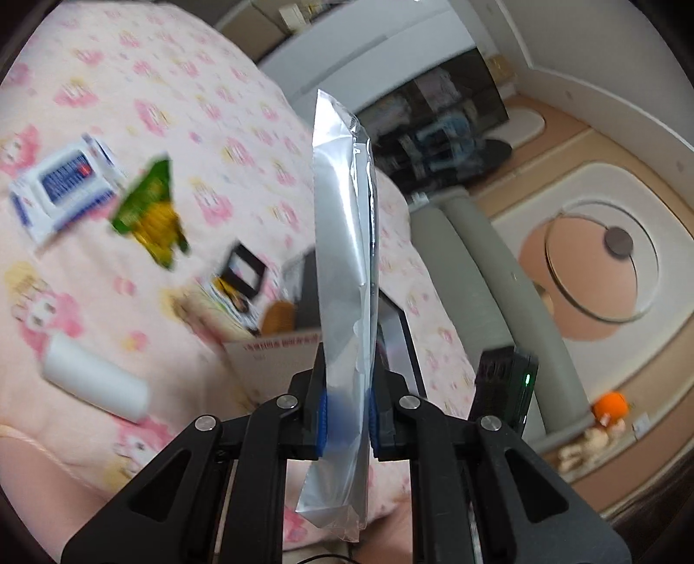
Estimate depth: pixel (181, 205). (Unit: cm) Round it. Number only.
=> 32
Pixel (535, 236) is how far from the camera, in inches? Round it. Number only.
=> 49
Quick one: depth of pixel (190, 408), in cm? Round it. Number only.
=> 21
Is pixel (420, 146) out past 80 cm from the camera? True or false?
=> True
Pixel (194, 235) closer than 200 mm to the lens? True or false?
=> False
